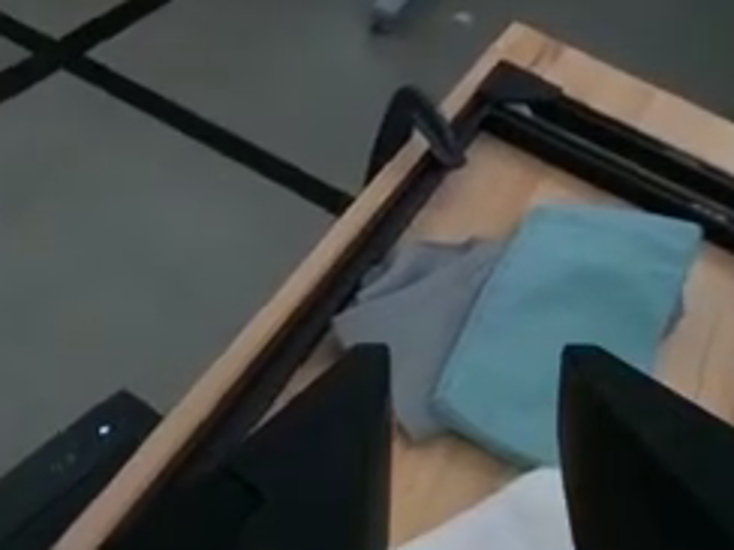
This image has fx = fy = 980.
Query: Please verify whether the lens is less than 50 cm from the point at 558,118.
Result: nope
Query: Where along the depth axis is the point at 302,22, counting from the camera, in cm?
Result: 245.7 cm
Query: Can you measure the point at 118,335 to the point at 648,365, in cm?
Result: 119.5 cm
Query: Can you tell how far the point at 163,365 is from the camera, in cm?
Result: 163.7 cm
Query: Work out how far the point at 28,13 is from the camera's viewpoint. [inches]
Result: 88.1 in
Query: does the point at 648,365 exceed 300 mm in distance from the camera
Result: yep
